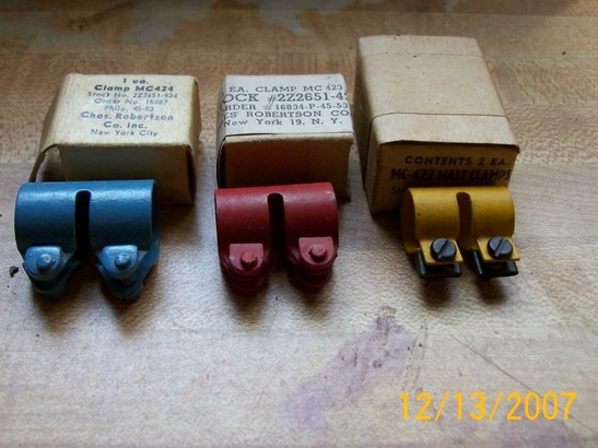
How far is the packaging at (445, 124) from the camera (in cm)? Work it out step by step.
Edge pixels: (391, 35), (391, 211)
Real span ≈ 6.4 cm
Span in the image = 211 - 35 = 176 px
Focal length ≈ 740 px
Depth = focal length · real span / span in the image = 740 · 6.4 / 176 = 26.9 cm
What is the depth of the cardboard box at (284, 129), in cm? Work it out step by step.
Edge pixels: (216, 136), (353, 136)
Real span ≈ 4.9 cm
Span in the image = 353 - 216 = 137 px
Depth = focal length · real span / span in the image = 740 · 4.9 / 137 = 26.5 cm
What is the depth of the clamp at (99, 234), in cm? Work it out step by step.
Edge pixels: (14, 239), (159, 239)
Real span ≈ 4.4 cm
Span in the image = 159 - 14 = 145 px
Depth = focal length · real span / span in the image = 740 · 4.4 / 145 = 22.5 cm
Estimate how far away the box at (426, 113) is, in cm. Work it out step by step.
Edge pixels: (394, 35), (394, 210)
Real span ≈ 6.3 cm
Span in the image = 210 - 35 = 175 px
Depth = focal length · real span / span in the image = 740 · 6.3 / 175 = 26.6 cm
